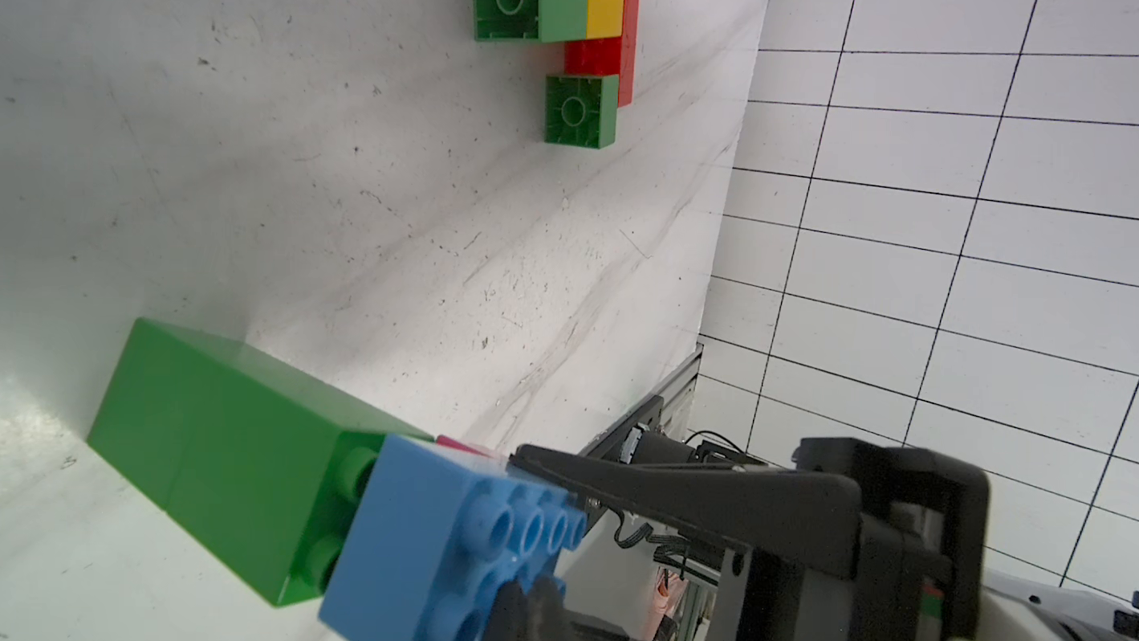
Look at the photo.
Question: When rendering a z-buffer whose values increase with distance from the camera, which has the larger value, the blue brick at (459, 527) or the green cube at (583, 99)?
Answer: The green cube

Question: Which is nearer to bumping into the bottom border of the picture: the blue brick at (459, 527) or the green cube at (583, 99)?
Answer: The blue brick

